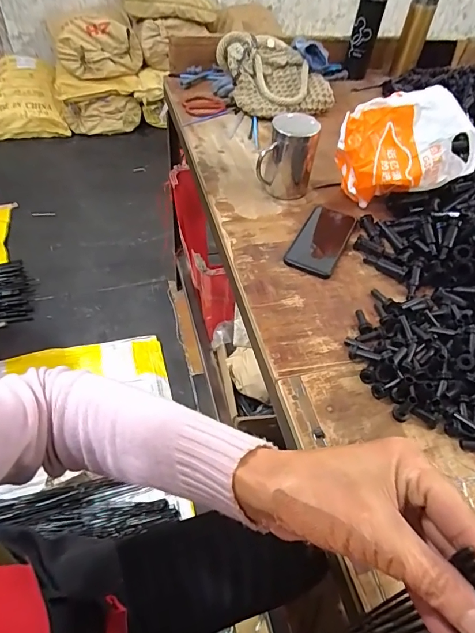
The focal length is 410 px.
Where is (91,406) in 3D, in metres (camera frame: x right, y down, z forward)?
(-0.116, 0.071, 0.326)

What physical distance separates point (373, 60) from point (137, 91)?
1.329 meters

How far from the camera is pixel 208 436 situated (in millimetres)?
264

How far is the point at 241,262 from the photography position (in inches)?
24.19

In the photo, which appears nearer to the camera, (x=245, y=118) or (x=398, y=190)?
(x=398, y=190)

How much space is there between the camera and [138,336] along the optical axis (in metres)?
1.365

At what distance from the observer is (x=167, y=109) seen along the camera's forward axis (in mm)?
1077

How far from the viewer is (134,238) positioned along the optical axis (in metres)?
1.656

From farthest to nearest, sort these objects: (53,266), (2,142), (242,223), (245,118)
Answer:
1. (2,142)
2. (53,266)
3. (245,118)
4. (242,223)

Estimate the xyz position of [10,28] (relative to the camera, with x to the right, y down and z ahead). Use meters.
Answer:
(-1.164, -1.476, 2.079)

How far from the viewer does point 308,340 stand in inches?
21.08

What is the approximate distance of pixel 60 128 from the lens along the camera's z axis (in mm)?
2044

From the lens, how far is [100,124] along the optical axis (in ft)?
6.921

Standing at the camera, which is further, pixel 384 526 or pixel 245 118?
pixel 245 118

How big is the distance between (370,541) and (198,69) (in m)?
1.087

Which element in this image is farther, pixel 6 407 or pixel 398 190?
pixel 398 190

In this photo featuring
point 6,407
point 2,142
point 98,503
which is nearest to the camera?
point 6,407

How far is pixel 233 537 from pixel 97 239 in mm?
1433

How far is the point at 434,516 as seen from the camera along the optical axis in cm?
20.8

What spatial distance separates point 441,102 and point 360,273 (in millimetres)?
282

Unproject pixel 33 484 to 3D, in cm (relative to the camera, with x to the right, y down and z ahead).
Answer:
(-53.0, 43.5, 106.9)

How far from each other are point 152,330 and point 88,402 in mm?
1066

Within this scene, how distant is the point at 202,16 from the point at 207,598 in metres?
2.197
